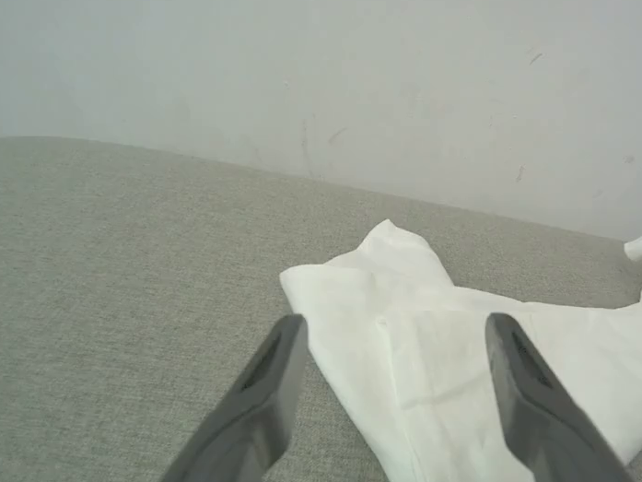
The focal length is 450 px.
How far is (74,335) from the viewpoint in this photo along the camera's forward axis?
23.1 centimetres

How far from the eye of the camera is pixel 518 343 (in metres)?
0.09

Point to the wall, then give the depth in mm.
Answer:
(416, 52), 502 mm

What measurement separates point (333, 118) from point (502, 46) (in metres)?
0.20

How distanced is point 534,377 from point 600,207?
0.56 m

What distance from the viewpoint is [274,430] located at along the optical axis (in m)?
0.08

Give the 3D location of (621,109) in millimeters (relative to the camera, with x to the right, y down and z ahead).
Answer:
(340, -155, 475)

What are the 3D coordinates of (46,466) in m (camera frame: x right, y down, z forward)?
(-0.100, 0.083, 0.175)

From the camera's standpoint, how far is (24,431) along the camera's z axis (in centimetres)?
18.7

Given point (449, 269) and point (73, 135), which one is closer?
point (449, 269)

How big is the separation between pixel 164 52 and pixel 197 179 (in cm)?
24.0

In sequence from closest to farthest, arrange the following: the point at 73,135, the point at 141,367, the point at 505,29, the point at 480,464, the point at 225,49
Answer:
the point at 480,464
the point at 141,367
the point at 505,29
the point at 225,49
the point at 73,135

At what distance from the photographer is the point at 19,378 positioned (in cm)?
20.9

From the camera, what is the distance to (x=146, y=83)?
0.59 metres

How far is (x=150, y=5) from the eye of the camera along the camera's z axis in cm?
54.3

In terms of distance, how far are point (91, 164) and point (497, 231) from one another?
340 mm

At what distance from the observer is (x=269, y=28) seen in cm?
52.6

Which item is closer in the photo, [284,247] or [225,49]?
[284,247]
